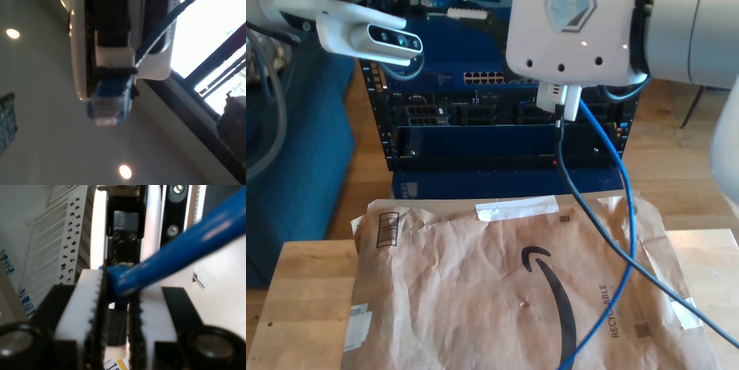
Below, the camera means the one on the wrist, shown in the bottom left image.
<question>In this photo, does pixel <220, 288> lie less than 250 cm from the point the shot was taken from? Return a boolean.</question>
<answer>True</answer>
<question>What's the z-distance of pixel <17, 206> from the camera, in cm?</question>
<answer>Roughly 329.4 cm.</answer>
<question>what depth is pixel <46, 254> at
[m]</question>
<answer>Looks like 3.332 m.</answer>
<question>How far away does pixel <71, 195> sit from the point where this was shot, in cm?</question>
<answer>Maybe 337.0 cm.</answer>
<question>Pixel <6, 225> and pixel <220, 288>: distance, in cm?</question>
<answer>roughly 304.1 cm</answer>
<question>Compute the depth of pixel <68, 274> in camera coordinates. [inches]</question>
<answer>Maybe 132.3 in.</answer>
